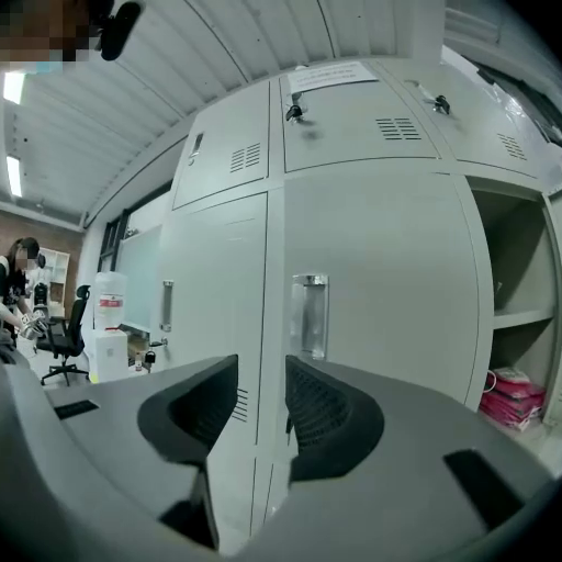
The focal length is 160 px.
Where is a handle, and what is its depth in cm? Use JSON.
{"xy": [310, 290], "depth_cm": 21.8}
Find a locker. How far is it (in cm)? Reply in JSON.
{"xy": [224, 155], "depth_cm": 33.2}
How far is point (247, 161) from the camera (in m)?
0.297
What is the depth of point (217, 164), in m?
0.335
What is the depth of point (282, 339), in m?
0.223
